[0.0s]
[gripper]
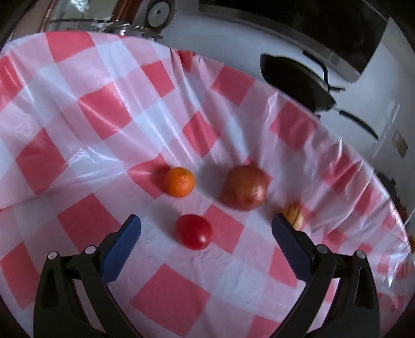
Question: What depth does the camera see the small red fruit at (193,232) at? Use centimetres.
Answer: 14.8 cm

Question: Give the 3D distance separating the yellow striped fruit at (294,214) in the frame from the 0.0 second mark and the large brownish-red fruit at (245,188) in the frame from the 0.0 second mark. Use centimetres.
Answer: 9.8 cm

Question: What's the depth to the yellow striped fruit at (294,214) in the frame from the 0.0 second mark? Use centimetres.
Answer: 21.2 cm

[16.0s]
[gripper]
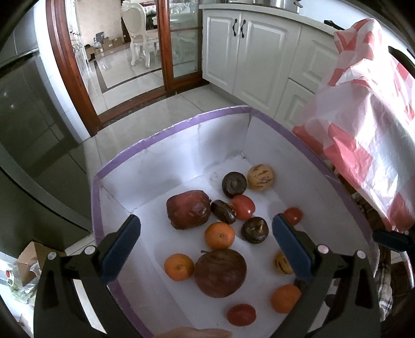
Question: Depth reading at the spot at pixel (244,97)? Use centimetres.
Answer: 102.0 cm

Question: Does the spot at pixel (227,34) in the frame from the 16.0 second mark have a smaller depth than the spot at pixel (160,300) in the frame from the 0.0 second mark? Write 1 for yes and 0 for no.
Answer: 0

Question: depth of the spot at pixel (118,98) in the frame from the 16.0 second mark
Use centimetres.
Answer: 124.7 cm

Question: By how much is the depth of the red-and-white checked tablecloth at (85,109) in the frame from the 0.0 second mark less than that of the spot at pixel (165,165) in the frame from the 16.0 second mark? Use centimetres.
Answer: 10.6 cm

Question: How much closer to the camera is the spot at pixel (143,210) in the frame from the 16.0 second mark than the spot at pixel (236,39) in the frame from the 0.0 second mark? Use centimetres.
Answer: 37.5 cm

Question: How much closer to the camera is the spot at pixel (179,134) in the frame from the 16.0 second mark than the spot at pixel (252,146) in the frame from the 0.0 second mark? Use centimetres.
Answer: 3.3 cm

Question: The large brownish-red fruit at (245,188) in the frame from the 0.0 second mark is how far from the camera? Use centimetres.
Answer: 19.8 cm

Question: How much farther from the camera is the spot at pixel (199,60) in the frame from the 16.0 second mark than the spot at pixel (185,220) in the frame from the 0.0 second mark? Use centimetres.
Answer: 107.5 cm

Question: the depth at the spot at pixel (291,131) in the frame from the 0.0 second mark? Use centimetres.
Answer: 20.6 cm

